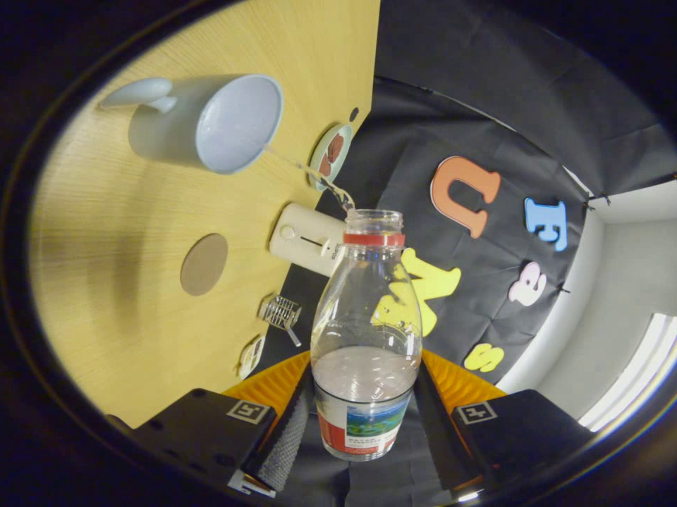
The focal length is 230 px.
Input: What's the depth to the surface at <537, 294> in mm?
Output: It's 866 mm away.
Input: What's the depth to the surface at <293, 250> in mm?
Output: It's 455 mm away.
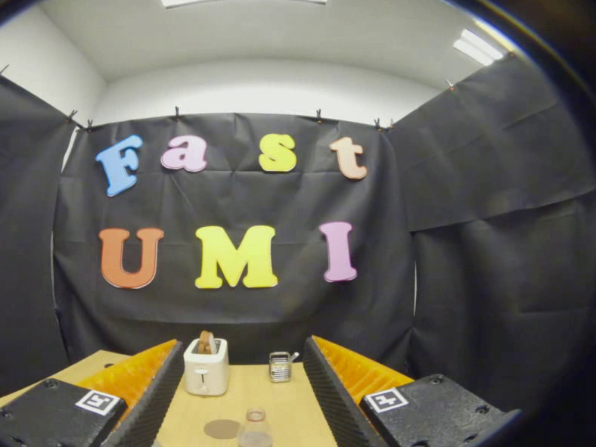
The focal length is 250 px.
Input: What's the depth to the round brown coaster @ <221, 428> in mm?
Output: It's 376 mm away.
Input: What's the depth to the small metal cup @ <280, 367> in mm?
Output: It's 685 mm away.
